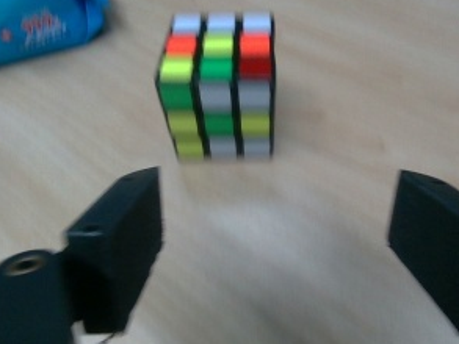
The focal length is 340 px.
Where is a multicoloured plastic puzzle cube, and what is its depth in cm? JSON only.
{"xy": [216, 71], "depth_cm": 15.4}
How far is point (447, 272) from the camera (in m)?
0.07
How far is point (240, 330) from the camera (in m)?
0.14
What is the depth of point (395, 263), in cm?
15.5
